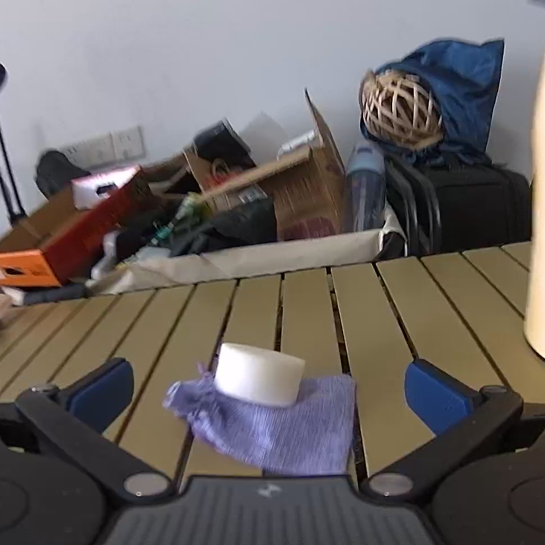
1. For the purple cloth pouch seen at 305,437 to reach the location of the white tape roll seen at 252,374, what distances along the camera's left/right, up/down and forward/back are needed? I need it in cm. Positive means left and down and forward.
3.5, -4.3, 0.7
2. Is the white tape roll narrow enough for the jaws at an opening of 6 centimetres?
Yes.
